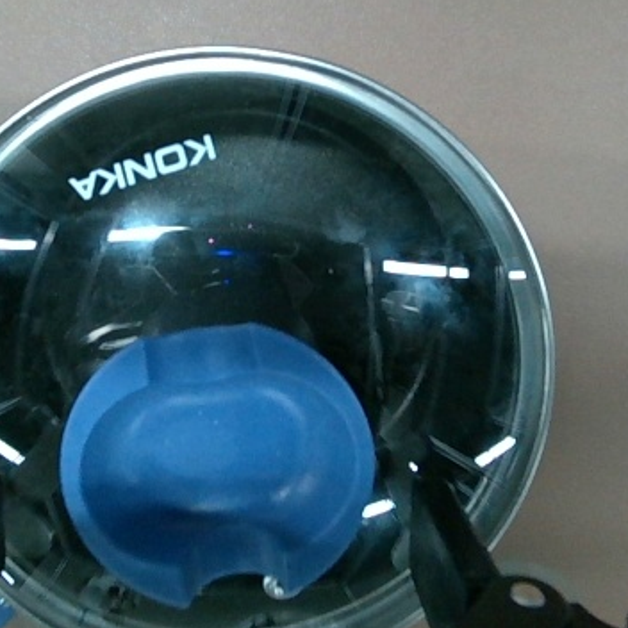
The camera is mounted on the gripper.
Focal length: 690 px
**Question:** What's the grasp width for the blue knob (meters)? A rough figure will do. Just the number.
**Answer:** 0.06

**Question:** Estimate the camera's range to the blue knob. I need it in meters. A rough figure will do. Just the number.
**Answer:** 0.13

